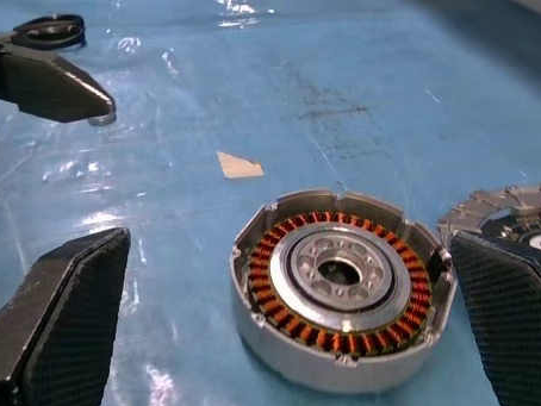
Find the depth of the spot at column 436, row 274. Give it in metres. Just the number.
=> 0.210
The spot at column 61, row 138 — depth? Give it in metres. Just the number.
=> 0.305
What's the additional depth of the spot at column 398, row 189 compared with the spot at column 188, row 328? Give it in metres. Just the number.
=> 0.085
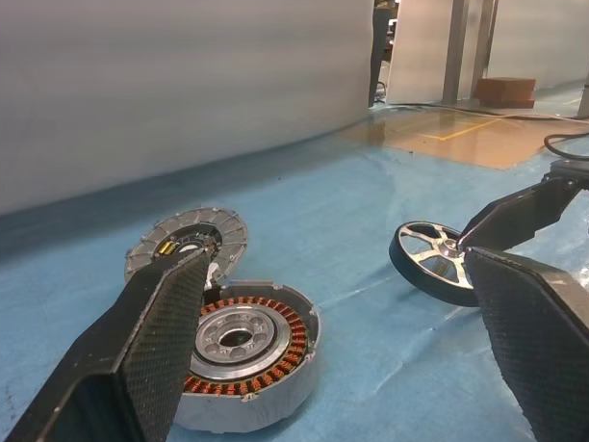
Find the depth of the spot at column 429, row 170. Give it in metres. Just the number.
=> 0.546
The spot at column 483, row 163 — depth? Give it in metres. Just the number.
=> 0.560
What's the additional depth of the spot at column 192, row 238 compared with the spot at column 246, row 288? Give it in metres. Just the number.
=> 0.043
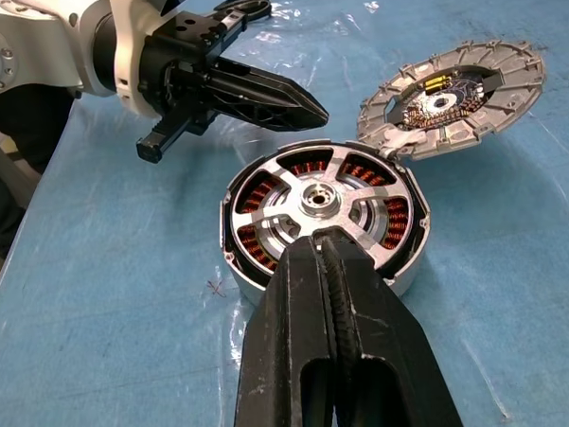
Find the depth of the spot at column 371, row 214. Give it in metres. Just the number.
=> 0.157
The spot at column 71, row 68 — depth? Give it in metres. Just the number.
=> 0.218
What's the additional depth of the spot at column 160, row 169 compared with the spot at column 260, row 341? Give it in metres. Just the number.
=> 0.184
